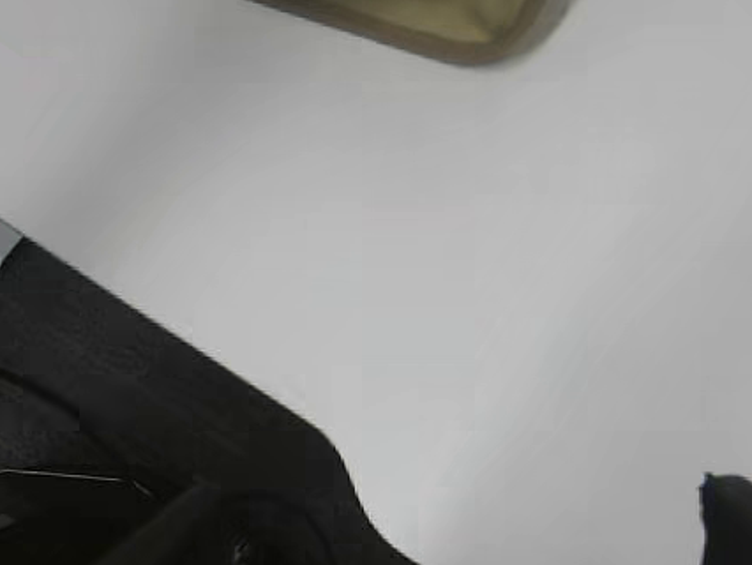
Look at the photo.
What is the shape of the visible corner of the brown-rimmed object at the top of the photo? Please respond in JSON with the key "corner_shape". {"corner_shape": "rounded"}
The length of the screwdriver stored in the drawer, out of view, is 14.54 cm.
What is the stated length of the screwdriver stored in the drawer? The screwdriver's stated length is 14.54 cm.
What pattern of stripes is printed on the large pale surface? None; the surface is plain.
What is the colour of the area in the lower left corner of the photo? Black or very dark grey.
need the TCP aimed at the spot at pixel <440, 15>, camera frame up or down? Judging by the wrist camera, the tool tip reaches alignment with the spot at pixel <440, 15> by moving up.
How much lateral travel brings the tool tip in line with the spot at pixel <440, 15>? In the left-right direction, the spot at pixel <440, 15> is displaced from the claw by 7 mm to the left.
